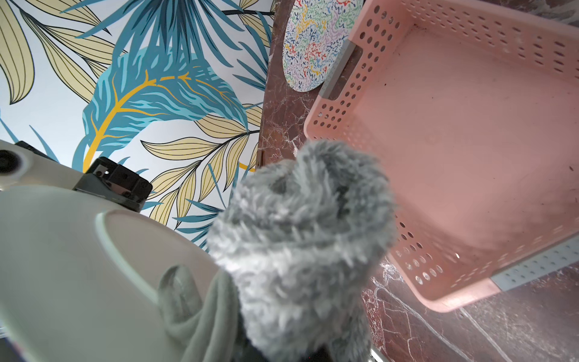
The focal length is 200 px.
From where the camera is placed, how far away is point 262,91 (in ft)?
2.458

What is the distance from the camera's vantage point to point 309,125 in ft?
1.186

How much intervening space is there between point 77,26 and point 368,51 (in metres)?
0.641

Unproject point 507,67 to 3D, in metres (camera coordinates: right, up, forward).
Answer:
(0.234, 0.108, 0.214)

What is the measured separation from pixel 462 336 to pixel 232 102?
2.412ft

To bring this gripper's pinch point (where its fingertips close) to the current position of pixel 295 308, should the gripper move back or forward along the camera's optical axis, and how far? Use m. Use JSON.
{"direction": "back", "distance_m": 0.039}

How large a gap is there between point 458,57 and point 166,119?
671 mm

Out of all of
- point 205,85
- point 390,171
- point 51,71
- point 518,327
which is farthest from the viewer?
point 205,85

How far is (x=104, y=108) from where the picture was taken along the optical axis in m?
0.526

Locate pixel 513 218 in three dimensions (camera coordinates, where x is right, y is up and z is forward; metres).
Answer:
(0.234, -0.039, 0.208)

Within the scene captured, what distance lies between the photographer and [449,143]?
0.833ft

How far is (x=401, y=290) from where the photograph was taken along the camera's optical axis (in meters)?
0.302

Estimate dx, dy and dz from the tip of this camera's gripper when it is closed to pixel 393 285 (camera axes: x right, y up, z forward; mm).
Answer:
(167, -103, 216)

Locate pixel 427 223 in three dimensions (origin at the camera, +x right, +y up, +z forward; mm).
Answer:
(191, -57, 272)

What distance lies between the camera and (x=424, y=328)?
276mm

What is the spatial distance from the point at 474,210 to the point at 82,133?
0.796m

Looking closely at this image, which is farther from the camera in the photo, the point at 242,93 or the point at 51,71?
the point at 242,93

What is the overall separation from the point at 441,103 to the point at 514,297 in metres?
0.214

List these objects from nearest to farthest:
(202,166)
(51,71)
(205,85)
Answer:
(51,71)
(205,85)
(202,166)

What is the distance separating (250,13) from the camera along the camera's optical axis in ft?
2.165

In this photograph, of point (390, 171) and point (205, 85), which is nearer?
point (390, 171)

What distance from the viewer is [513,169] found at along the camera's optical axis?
20.8 cm

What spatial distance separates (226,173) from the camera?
755mm

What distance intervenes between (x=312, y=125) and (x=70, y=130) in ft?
1.956

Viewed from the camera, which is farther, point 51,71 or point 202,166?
point 202,166

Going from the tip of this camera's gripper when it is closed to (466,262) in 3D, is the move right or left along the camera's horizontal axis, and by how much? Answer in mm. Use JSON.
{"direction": "right", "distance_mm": 212}

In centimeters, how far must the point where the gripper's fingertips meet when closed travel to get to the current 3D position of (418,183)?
26.7
